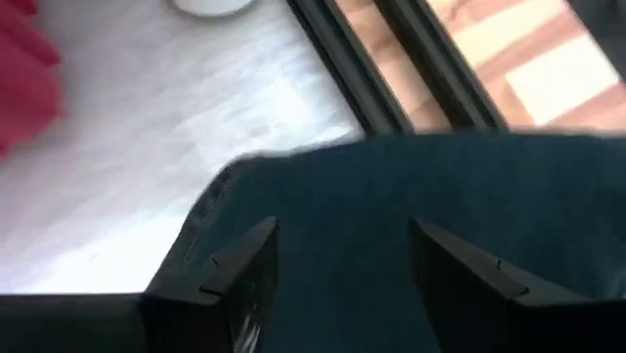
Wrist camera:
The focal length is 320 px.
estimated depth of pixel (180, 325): 4.4 cm
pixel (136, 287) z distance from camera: 17.0 cm
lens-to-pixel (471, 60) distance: 22.0 cm
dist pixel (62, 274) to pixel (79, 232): 2.3 cm
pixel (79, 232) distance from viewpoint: 17.3 cm
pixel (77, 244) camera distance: 17.2 cm
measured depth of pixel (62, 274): 16.8 cm
